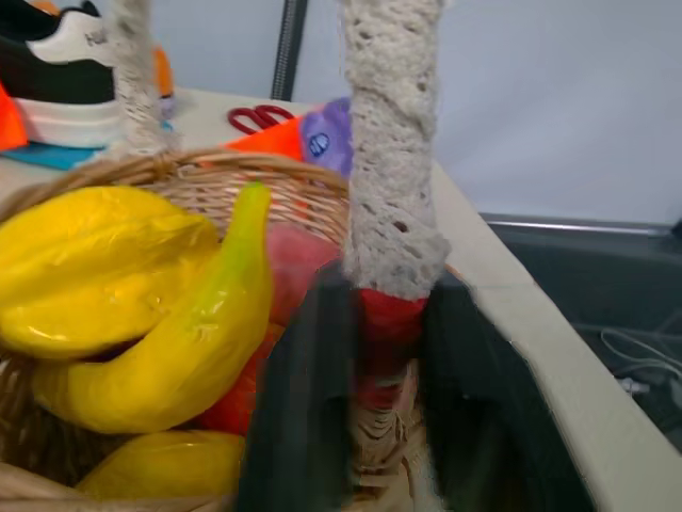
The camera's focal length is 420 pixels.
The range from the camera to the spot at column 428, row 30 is 7 cm.
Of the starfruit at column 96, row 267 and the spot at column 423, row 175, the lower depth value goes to the spot at column 423, row 175.
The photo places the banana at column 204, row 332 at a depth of 13 cm.
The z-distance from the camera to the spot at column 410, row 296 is 7 cm.
